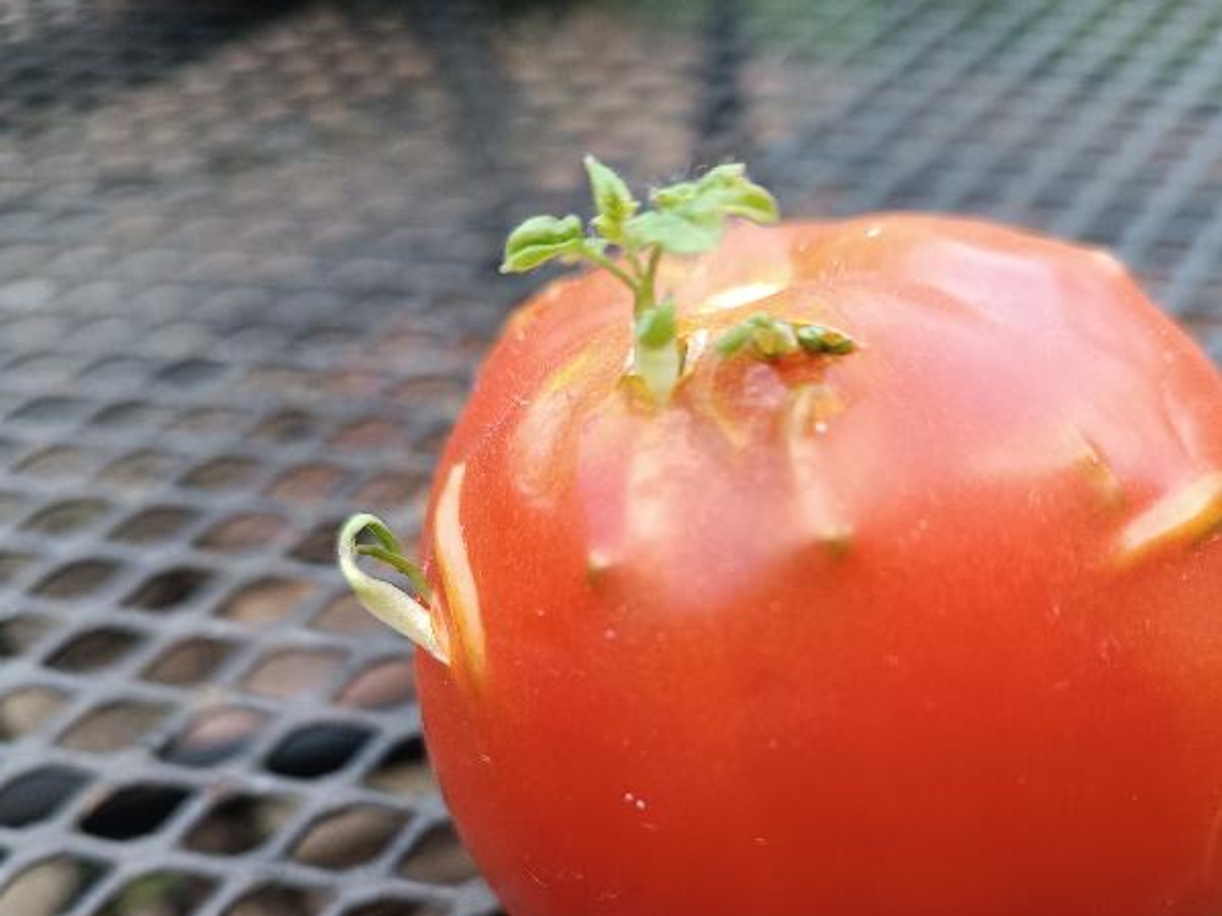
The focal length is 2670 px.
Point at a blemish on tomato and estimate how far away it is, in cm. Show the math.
Pixel: (460, 576)
Edges: (447, 472), (476, 682)
Apparent span = √((476 − 447)² + (682 − 472)²) = 212 px
Real span ≈ 1.8 cm
Distance = focal length × real span / apparent span = 2670 × 1.8 / 212 = 22.7 cm
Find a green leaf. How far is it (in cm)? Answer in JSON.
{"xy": [721, 196], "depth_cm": 21.0}
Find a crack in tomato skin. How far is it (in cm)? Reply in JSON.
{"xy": [1190, 517], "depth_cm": 21.5}
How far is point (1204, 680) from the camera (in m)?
0.217
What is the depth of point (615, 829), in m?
0.217
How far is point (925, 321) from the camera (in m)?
0.216
